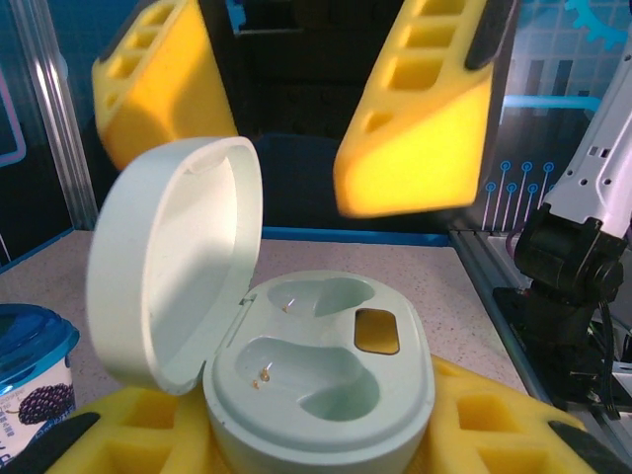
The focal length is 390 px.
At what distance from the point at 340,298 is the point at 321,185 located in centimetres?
64.3

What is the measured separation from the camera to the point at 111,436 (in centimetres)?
5.7

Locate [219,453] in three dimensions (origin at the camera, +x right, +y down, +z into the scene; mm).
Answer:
(-15, 34, 60)

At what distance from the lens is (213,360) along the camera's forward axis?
66mm

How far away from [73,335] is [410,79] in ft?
1.05

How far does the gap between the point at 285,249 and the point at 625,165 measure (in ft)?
1.52

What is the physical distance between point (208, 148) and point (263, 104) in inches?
4.48

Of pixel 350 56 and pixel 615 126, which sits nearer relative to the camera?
pixel 350 56

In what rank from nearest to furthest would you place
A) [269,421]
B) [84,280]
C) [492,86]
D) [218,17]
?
[269,421]
[492,86]
[218,17]
[84,280]

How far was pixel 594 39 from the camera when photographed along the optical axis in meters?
0.59

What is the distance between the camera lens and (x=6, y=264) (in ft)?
2.04

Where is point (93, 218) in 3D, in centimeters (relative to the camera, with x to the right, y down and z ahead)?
(-45.4, -3.6, 77.9)

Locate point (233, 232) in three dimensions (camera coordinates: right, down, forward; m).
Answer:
(-0.020, -0.001, 0.094)

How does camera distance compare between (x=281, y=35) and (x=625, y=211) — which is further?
(x=625, y=211)

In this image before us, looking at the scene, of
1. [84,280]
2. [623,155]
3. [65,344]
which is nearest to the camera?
[65,344]

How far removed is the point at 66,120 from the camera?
2.288ft

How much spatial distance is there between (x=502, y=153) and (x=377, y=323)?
68.4 centimetres

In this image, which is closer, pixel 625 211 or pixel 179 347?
pixel 179 347

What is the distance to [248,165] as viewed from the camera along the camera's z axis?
0.286ft

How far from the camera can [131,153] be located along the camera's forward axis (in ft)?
0.38

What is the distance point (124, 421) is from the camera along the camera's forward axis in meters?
0.06

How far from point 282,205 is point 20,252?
0.46m

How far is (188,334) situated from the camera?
0.07 meters
